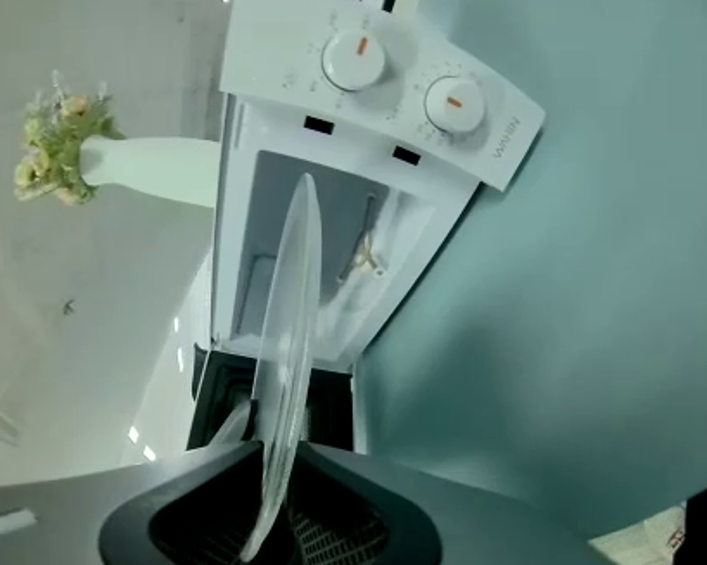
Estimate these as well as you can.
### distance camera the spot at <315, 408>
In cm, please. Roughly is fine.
36 cm.

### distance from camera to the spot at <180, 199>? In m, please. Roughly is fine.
0.32 m.

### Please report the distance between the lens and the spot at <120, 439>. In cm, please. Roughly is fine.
184 cm.

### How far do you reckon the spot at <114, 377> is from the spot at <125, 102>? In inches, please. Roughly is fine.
144 in.

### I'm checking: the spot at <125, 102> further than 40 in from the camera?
Yes.

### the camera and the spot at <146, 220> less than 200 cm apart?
No.

